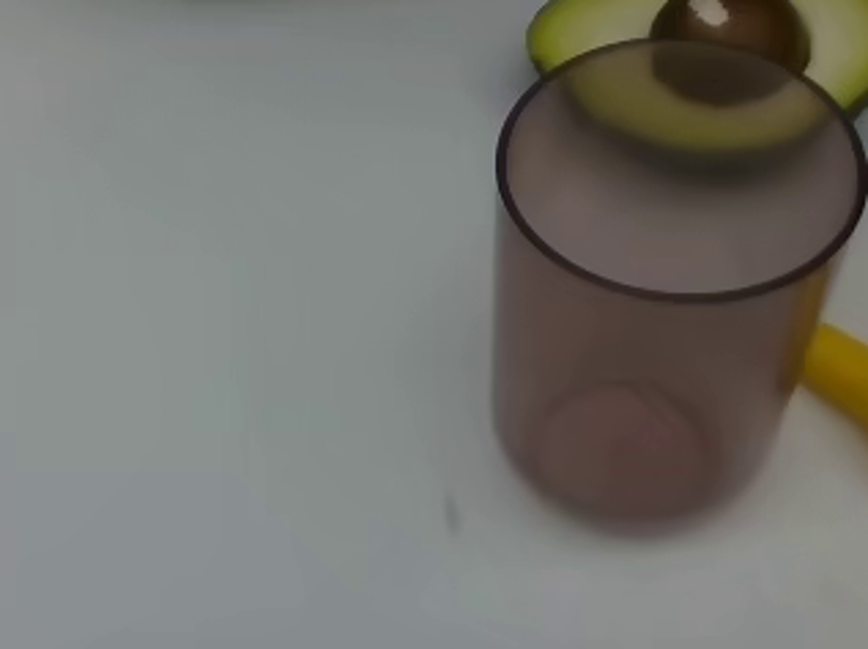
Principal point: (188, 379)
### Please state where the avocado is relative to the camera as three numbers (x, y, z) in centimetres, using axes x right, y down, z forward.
(14.5, -9.2, 41.3)

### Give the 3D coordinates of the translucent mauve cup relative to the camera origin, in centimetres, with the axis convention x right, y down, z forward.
(10.0, -3.0, 34.4)

